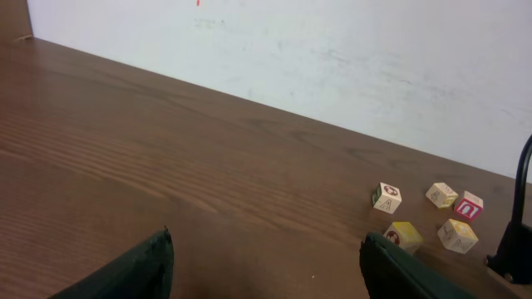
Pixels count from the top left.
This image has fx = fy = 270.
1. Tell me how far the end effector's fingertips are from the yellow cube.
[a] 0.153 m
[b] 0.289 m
[b]
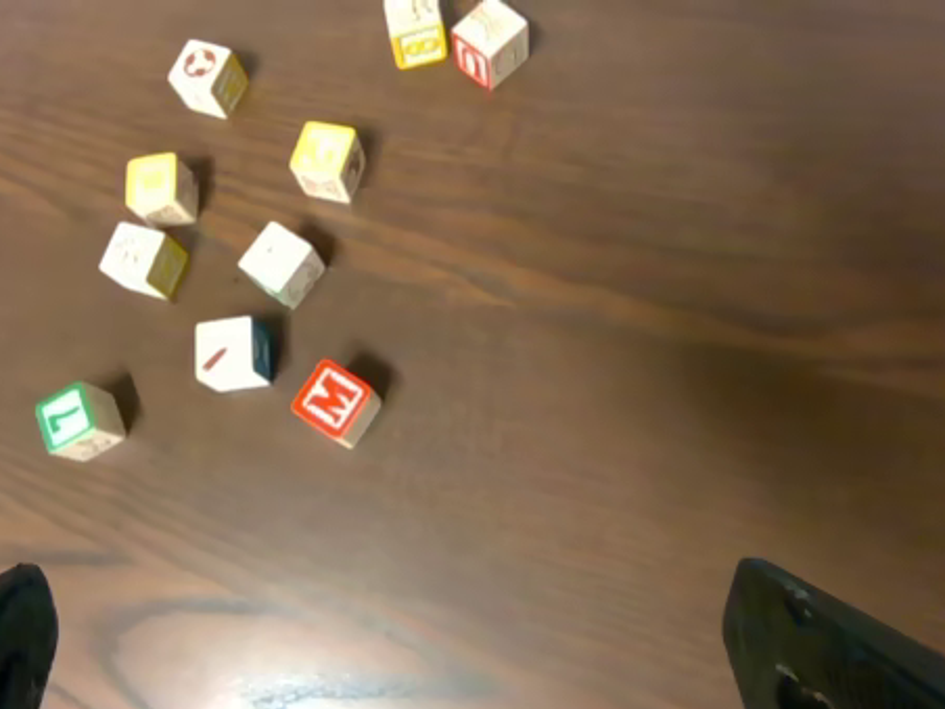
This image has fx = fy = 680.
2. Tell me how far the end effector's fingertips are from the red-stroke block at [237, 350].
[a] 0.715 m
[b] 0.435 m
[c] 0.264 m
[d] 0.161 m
[c]
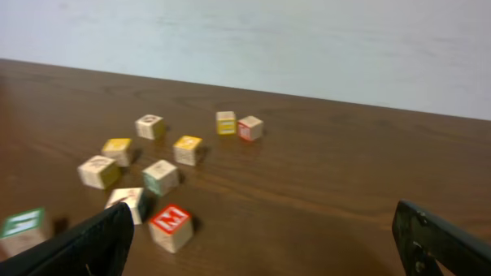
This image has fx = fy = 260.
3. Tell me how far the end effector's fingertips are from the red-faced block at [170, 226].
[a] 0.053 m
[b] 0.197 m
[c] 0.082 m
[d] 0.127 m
[b]
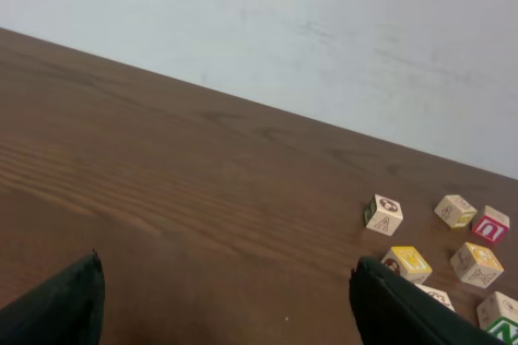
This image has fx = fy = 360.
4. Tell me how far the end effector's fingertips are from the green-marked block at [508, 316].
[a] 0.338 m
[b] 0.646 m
[a]
